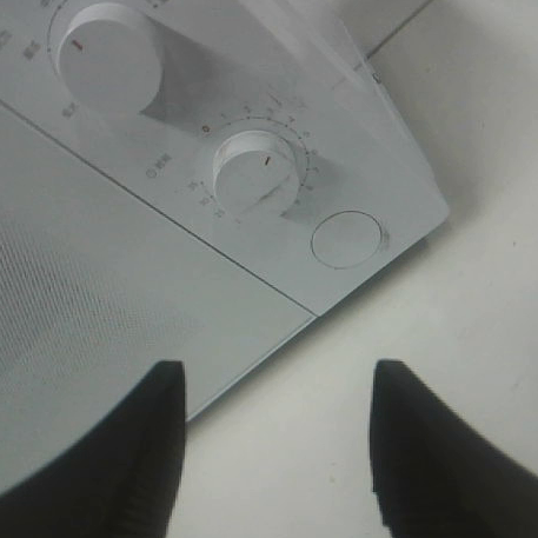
To pick up the round button at (347, 238), how wide is it across? -> I'd put it at 0.035 m.
Quick one: depth of the round button at (347, 238)? -> About 0.288 m from the camera.
